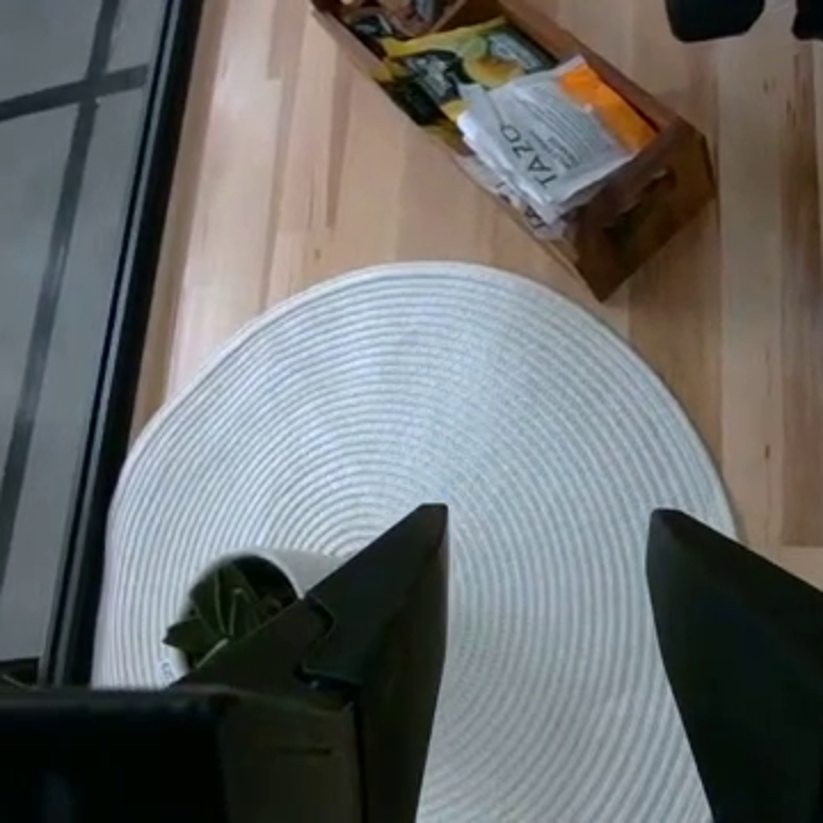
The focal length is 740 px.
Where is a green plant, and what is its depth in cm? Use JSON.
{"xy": [243, 593], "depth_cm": 31.0}
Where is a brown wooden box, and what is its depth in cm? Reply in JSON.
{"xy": [654, 195], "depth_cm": 33.2}
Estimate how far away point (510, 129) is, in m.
0.310
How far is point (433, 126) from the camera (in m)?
0.351
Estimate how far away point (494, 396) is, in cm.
37.8
